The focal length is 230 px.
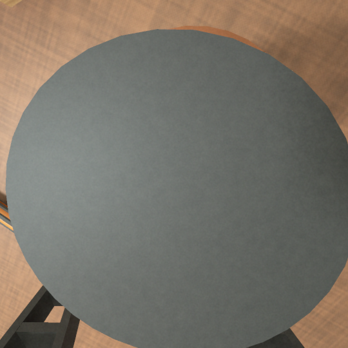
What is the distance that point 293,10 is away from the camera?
5.17 inches

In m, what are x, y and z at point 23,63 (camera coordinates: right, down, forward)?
(-0.104, -0.076, 0.149)

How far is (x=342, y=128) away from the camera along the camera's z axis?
146 millimetres

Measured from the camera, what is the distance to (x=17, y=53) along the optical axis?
0.485 feet

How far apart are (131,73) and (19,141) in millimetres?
12

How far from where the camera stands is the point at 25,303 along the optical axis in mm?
211

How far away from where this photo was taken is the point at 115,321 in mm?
24

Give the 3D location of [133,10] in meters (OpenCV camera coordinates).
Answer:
(-0.025, -0.098, 0.136)

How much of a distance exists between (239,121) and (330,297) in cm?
21.5

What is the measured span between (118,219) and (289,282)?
1.5 cm

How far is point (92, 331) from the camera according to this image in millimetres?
212

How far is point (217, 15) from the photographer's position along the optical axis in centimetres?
13.4

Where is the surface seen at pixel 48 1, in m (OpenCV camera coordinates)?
(-0.080, -0.109, 0.138)

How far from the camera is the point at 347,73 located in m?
0.14

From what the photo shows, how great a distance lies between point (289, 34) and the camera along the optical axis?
0.441ft
